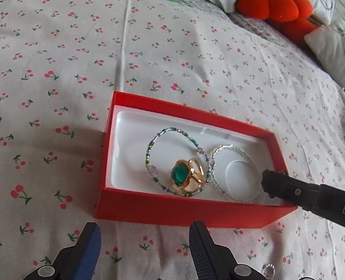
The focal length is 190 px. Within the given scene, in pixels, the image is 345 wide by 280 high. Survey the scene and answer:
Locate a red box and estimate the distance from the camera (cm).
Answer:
(177, 213), 16.5 cm

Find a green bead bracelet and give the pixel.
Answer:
(172, 130)

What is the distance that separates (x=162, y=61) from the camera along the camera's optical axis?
0.33 metres

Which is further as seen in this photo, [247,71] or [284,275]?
[247,71]

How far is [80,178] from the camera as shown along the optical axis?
0.596 ft

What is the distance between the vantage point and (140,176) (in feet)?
0.55

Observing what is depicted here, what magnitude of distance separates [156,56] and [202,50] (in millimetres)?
87

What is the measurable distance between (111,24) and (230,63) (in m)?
0.22

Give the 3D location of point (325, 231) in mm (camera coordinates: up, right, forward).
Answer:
(-121, 225, 253)

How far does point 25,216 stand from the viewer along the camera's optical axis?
139 mm

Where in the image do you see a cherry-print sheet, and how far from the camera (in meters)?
(7,111), 0.189 meters

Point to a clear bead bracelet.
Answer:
(232, 146)

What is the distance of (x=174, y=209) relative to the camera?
159 mm

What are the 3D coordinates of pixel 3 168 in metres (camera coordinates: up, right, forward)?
(-0.021, -0.142, 0.153)

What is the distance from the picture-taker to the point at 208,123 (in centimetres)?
22.4

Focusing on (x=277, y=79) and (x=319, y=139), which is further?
(x=277, y=79)

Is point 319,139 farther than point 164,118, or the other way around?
point 319,139

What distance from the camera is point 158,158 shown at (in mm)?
183

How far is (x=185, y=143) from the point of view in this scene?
8.06 inches

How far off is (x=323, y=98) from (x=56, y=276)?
2.046 feet

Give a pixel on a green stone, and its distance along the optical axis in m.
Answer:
[182,174], 0.167 m

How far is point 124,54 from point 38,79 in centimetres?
13.3
